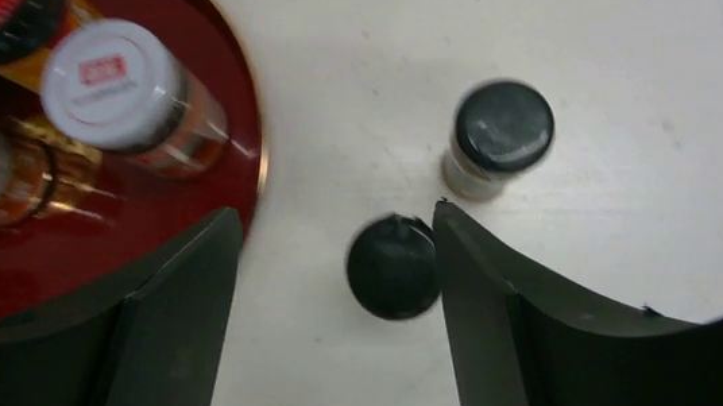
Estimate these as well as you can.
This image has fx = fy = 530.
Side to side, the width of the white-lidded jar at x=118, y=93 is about 5 centimetres.
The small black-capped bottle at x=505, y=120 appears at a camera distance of 22 centimetres.
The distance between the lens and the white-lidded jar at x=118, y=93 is 24 centimetres.
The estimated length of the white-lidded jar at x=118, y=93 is 11 centimetres.
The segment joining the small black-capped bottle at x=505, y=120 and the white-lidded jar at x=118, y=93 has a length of 17 centimetres.
